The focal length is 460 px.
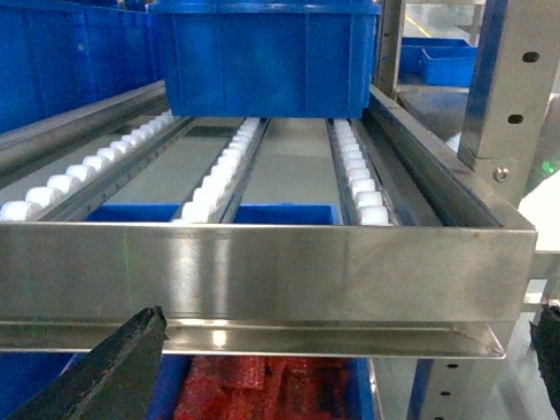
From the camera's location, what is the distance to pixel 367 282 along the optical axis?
29.0cm

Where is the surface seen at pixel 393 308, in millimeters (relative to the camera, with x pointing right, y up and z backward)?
(73, -64, -294)

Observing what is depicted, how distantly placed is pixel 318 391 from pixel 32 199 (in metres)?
0.586

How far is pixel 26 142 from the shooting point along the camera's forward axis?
532 millimetres

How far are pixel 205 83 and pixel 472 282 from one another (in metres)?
0.569

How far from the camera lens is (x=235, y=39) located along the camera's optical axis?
0.705 metres

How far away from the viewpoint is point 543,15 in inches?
12.75

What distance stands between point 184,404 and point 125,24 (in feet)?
2.297

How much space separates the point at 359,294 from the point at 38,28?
0.590 m

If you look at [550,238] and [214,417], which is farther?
[214,417]

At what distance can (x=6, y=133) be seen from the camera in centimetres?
54.4

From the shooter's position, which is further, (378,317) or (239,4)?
(239,4)

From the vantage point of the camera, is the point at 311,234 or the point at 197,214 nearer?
the point at 311,234

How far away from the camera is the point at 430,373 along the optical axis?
52.4 centimetres

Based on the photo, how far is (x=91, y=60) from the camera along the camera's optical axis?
2.583 feet

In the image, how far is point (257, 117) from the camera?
30.02 inches

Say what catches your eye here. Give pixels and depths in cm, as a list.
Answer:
- perforated steel post (521,46): 33.6 cm

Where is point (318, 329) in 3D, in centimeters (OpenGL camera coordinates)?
(2.6, -8.2, -31.2)
